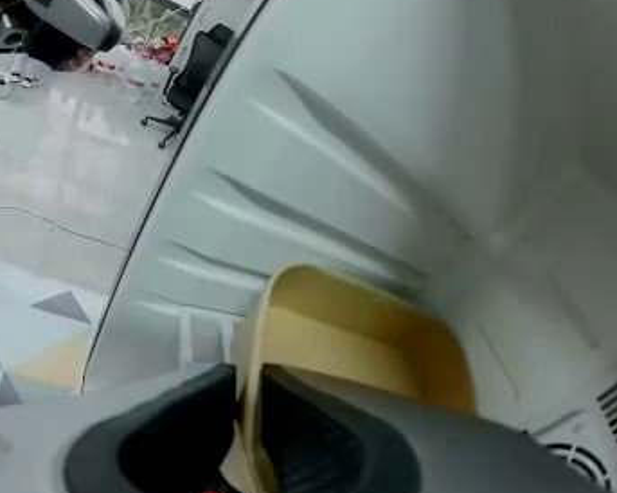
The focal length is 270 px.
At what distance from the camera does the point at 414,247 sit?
16.4 centimetres

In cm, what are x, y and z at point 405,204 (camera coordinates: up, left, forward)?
(2.0, -4.8, 13.4)

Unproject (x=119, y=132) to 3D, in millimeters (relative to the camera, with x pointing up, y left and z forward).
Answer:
(977, 1566, 1824)

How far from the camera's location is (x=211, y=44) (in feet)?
6.54

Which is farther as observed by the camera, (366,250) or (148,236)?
(366,250)

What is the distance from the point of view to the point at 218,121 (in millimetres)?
79

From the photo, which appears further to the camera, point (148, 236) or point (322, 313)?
point (322, 313)

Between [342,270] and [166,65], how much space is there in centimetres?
336.3

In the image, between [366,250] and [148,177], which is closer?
[366,250]

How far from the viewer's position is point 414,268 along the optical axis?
0.18 metres

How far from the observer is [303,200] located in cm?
11.2

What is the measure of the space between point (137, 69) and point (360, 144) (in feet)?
10.66

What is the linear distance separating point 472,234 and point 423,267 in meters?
0.04

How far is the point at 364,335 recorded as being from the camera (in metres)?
0.18

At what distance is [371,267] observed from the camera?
165 millimetres

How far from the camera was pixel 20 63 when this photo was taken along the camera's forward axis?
46.76 inches

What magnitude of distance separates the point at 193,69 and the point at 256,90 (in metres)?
2.73

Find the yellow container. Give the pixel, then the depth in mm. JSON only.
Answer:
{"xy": [362, 349], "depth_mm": 173}
